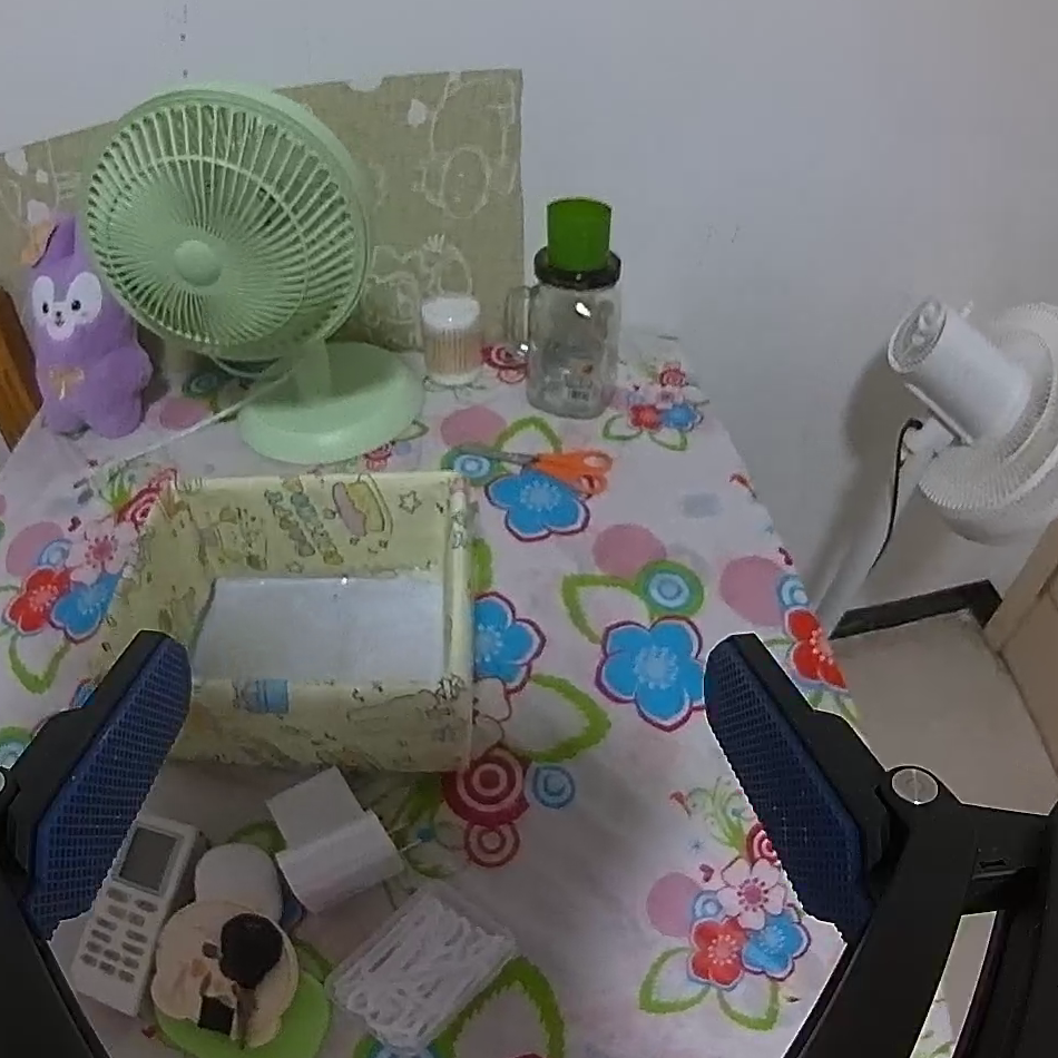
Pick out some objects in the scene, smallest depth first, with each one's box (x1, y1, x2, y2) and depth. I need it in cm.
1. white small box: [267, 768, 403, 913]; 29.0 cm
2. white remote control: [69, 813, 207, 1017]; 29.6 cm
3. green desk fan: [80, 84, 423, 464]; 39.8 cm
4. glass jar: [506, 249, 621, 419]; 55.0 cm
5. orange scissors: [493, 449, 614, 498]; 55.3 cm
6. purple plush toy: [29, 215, 153, 438]; 59.5 cm
7. cotton swab container: [420, 296, 481, 386]; 62.2 cm

